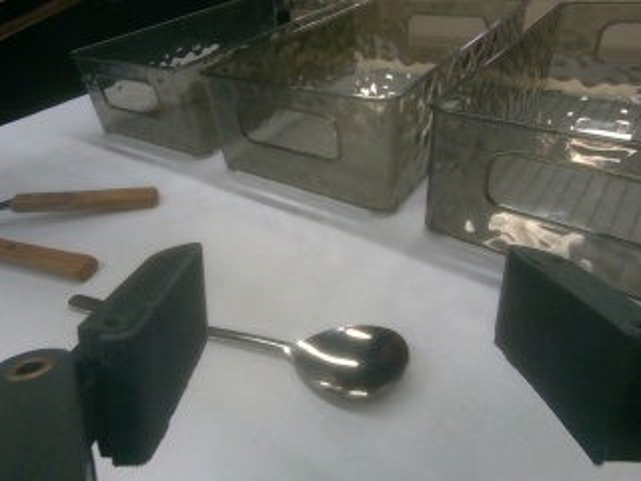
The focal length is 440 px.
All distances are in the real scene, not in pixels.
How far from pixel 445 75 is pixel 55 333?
274 millimetres

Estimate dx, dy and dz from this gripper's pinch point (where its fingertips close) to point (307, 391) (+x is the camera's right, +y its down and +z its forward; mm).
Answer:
(-12, 58, 73)

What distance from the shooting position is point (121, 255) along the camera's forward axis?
0.271 metres

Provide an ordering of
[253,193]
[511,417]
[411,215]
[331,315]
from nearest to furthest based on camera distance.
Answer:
[511,417]
[331,315]
[411,215]
[253,193]

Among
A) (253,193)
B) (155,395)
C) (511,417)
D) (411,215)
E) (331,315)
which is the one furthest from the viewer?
(253,193)

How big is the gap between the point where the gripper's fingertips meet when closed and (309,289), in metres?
0.123

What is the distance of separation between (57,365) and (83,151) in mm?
399

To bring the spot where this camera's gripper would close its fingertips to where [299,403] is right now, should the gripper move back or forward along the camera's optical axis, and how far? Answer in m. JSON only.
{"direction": "forward", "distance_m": 0.068}

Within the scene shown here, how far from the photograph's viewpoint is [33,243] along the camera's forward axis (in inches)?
11.37

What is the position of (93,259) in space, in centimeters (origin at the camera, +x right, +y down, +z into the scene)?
(-13.5, 1.1, 25.5)

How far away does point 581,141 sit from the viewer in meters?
0.181

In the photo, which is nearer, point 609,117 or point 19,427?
point 19,427

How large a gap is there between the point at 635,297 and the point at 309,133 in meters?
0.200

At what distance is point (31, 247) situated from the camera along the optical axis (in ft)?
0.875

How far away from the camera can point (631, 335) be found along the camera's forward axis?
0.218 ft

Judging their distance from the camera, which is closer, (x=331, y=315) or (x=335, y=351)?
(x=335, y=351)

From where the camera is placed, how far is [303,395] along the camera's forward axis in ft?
0.604

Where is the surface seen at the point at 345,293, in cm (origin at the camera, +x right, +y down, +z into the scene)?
(1.3, 2.8, 23.0)

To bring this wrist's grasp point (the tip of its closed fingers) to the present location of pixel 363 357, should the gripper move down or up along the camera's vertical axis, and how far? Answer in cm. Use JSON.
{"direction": "down", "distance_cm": 4.1}

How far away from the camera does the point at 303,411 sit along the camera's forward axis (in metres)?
0.178

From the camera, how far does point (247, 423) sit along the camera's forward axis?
17.5 cm

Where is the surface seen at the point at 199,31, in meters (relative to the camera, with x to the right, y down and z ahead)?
(-0.140, -0.242, 0.498)

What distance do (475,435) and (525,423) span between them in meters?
0.020

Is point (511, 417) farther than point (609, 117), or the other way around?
point (609, 117)

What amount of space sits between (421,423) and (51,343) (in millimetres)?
183

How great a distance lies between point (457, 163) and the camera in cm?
22.5

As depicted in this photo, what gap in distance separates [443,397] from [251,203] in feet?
0.609
